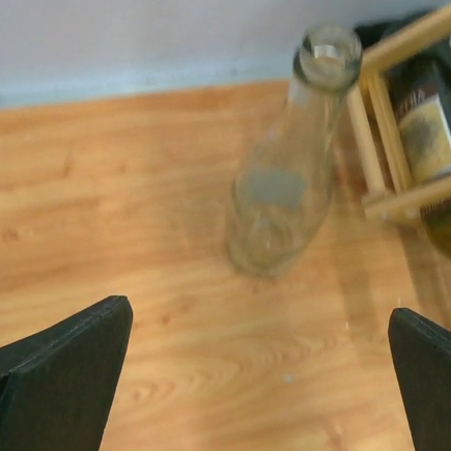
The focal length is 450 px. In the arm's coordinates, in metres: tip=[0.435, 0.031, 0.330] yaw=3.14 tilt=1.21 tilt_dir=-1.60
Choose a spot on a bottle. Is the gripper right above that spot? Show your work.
Bottle: pixel (280, 189)
Spot straight below the gripper: (235, 377)
Error right in the picture ≈ 0.023 m
Error up in the picture ≈ 0.114 m
Picture right, in the arm's axes = (cos(yaw), sin(yaw)) = (cos(3.14), sin(3.14)) = (-1.000, 0.002)
Picture up, in the arm's axes = (-sin(yaw), cos(yaw)) = (-0.002, -1.000)
Move = error right × picture right + error up × picture up = 0.023 × (-1.000, 0.002) + 0.114 × (-0.002, -1.000) = (-0.023, -0.114) m
New position = tip + move = (0.435, 0.031) + (-0.023, -0.114) = (0.412, -0.083) m
Length of the move = √((-0.023)² + (-0.114)²) = 0.116 m
Lined up (within 0.02 m)? 0.116 ≥ 0.02, so no
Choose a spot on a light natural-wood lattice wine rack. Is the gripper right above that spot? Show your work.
Light natural-wood lattice wine rack: pixel (396, 197)
Spot straight below the gripper: (235, 377)
Error right in the picture ≈ 0.108 m
Error up in the picture ≈ 0.116 m
Picture right, in the arm's axes = (cos(yaw), sin(yaw)) = (cos(3.14), sin(3.14)) = (-1.000, 0.002)
Picture up, in the arm's axes = (-sin(yaw), cos(yaw)) = (-0.002, -1.000)
Move = error right × picture right + error up × picture up = 0.108 × (-1.000, 0.002) + 0.116 × (-0.002, -1.000) = (-0.108, -0.116) m
New position = tip + move = (0.435, 0.031) + (-0.108, -0.116) = (0.327, -0.085) m
Length of the move = √((-0.108)² + (-0.116)²) = 0.158 m
Lined up (within 0.02 m)? 0.158 ≥ 0.02, so no
